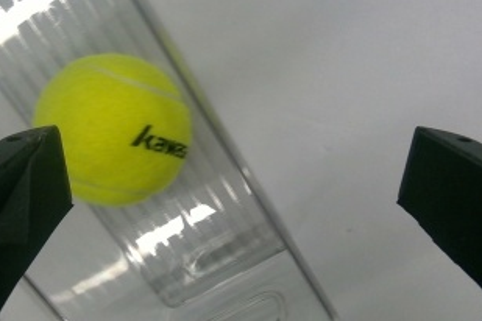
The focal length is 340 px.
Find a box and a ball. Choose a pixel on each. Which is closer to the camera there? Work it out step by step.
Box: at (233, 282), depth ≈ 21.7 cm
Ball: at (111, 130), depth ≈ 12.5 cm
Comparison: 12.5 < 21.7
Answer: ball
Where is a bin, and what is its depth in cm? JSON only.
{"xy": [233, 229], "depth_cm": 20.8}
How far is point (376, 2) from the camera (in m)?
0.177
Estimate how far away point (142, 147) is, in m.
0.130
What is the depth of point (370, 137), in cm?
19.6
